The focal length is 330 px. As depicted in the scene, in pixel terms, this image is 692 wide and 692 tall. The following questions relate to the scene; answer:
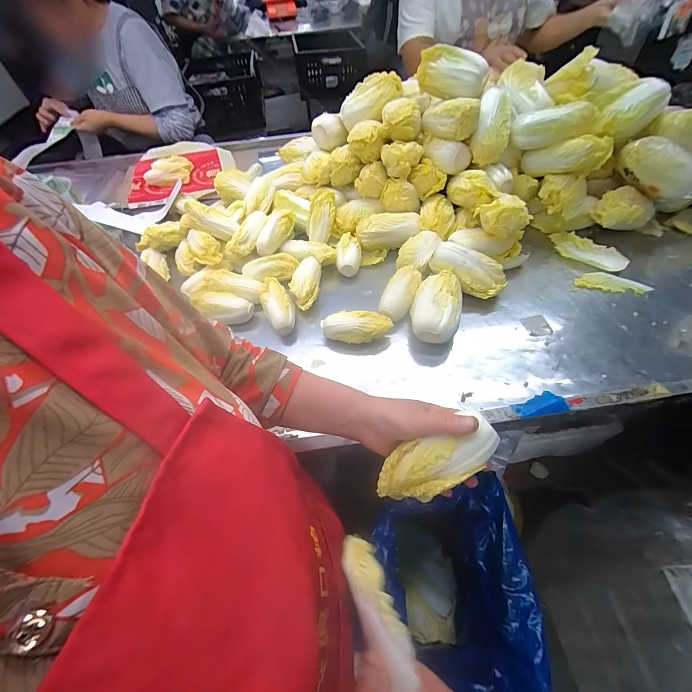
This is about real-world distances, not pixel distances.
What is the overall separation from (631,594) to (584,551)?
137 millimetres

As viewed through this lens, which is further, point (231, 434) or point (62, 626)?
point (231, 434)

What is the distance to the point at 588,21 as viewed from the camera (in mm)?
824

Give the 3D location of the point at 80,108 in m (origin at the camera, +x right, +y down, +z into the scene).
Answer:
(-0.853, -0.762, 1.045)

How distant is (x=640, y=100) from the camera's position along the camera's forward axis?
0.599 metres

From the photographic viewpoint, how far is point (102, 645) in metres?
0.124

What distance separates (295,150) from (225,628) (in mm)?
914

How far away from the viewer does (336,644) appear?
0.310 meters

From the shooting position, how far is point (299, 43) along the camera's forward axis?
70.60 inches

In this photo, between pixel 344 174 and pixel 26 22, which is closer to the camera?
pixel 344 174

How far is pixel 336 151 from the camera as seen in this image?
0.724m

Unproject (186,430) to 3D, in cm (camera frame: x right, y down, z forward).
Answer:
(-8.9, 4.7, 18.1)

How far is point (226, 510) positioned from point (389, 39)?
282.8 centimetres

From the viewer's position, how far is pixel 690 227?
68.5cm

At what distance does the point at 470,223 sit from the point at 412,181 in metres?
0.151

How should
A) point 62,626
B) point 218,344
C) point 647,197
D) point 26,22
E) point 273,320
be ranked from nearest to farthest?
point 62,626, point 218,344, point 273,320, point 647,197, point 26,22

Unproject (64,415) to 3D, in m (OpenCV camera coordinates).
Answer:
(-0.123, 0.030, 0.142)

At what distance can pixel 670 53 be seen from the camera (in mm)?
1143

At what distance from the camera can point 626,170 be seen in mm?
608

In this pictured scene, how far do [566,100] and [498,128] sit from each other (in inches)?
5.57

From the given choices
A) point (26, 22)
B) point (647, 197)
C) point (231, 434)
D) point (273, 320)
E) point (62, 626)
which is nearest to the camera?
point (62, 626)

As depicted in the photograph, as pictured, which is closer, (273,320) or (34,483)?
(34,483)

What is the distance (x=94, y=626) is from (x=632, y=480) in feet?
3.722
